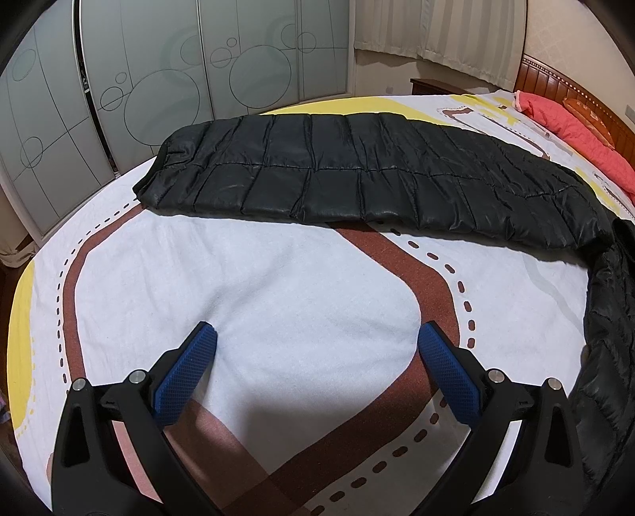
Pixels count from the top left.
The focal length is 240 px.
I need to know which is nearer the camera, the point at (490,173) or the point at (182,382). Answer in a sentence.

The point at (182,382) is closer to the camera.

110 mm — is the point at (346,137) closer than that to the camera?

no

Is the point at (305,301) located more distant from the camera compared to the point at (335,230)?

no

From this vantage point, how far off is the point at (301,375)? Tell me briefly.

Approximately 91 mm.

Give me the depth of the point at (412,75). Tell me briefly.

Somewhere near 1409 mm.

